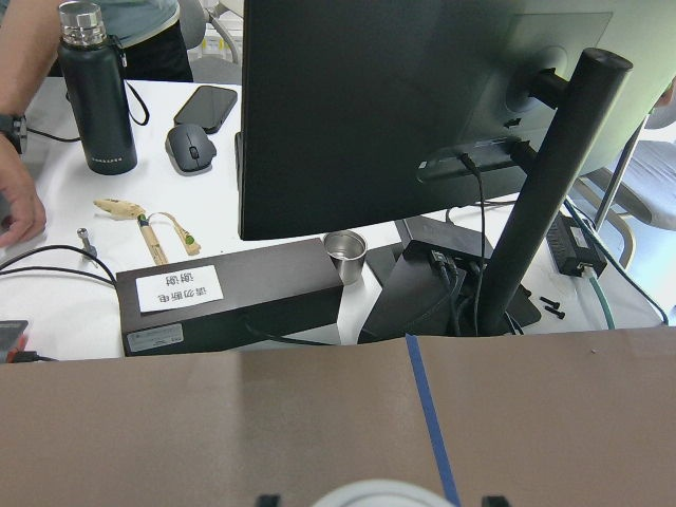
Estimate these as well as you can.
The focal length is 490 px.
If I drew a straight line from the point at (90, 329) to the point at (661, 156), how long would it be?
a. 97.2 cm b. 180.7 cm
b
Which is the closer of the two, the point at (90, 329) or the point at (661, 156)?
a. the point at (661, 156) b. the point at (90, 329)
b
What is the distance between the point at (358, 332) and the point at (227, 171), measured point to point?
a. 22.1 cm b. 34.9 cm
b
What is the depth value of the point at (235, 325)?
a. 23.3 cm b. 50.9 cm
b
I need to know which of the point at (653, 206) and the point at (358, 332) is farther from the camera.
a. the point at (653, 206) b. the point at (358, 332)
a
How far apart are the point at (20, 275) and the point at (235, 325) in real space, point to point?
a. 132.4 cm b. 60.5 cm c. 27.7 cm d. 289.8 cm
c
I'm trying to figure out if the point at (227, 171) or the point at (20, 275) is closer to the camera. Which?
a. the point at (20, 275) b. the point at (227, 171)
a
